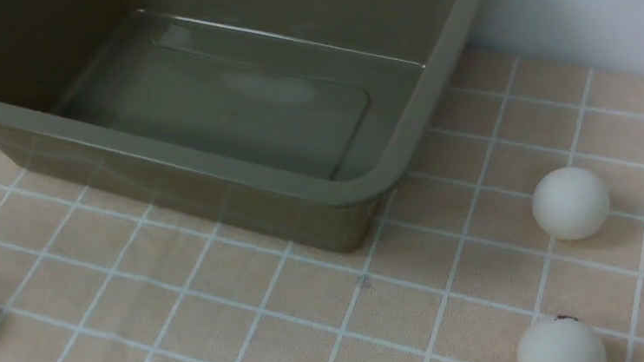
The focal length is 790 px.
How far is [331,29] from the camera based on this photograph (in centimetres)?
56.4

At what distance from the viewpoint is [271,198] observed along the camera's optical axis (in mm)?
411

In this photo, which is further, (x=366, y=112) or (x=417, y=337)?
(x=366, y=112)

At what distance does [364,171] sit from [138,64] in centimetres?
19.8

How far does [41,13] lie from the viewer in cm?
53.9

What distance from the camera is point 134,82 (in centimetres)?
56.7

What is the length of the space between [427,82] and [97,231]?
8.72 inches

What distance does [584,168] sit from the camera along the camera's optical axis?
483 millimetres

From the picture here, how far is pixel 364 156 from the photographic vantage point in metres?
0.504

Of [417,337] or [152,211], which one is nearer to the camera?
[417,337]

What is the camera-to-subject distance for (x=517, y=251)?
447 millimetres

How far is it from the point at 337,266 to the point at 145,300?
11.2cm

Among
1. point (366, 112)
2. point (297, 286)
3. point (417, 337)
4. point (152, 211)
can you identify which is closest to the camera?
point (417, 337)

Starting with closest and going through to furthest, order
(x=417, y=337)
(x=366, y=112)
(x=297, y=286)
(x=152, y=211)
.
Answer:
(x=417, y=337) < (x=297, y=286) < (x=152, y=211) < (x=366, y=112)

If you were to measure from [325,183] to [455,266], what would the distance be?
0.113m

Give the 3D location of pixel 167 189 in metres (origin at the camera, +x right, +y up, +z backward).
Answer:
(-0.089, -0.005, -0.453)

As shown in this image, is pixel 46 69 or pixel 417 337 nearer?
pixel 417 337

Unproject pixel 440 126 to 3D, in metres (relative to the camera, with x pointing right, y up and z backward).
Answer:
(0.077, 0.035, -0.516)

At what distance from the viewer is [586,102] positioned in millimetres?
518

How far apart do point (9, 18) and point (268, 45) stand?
0.577 ft

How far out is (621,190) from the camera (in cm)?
47.0

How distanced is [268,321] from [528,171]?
0.605 feet

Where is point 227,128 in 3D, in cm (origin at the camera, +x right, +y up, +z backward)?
(-6.3, 3.5, -53.0)
